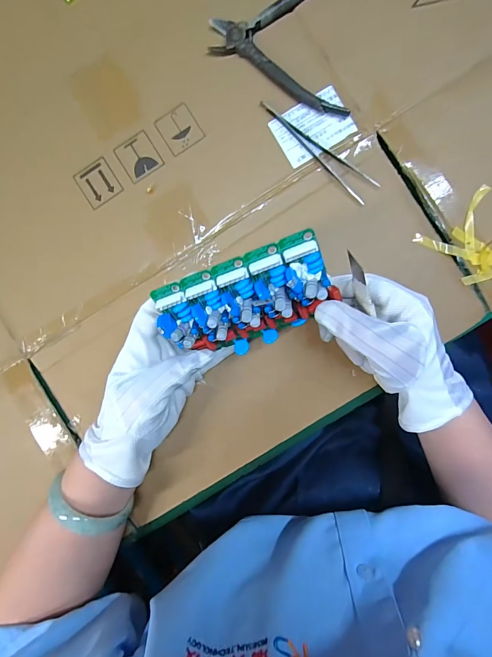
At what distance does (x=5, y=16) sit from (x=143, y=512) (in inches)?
20.19

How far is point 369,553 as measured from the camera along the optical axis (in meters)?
0.28

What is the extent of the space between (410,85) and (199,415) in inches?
14.29

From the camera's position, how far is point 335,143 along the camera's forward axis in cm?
32.6

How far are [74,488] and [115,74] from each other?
375 millimetres

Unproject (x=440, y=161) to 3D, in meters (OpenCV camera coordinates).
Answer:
(0.177, -0.152, 0.316)

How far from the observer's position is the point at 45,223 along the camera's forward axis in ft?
1.09

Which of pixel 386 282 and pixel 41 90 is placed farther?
pixel 41 90

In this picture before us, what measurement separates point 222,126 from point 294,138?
2.72 inches

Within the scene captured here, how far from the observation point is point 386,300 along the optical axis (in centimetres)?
25.8

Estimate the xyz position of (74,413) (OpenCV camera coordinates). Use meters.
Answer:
(-0.169, 0.084, 0.341)

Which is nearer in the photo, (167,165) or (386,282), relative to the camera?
(386,282)

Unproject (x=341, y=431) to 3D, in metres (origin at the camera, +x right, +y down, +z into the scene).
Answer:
(0.122, 0.131, 0.441)

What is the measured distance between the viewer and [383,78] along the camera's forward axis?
1.054 ft

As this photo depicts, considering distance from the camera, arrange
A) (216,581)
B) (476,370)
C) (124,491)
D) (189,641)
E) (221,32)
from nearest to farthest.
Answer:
(189,641) < (216,581) < (124,491) < (221,32) < (476,370)

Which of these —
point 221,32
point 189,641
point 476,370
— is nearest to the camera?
point 189,641

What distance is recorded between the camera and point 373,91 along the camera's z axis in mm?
323

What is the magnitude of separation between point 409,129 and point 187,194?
0.706ft

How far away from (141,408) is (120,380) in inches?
1.07

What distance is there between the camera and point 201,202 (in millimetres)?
332

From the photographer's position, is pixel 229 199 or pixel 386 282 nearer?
pixel 386 282

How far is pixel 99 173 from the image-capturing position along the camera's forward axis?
33.5 cm

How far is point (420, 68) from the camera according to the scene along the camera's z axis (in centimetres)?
31.6
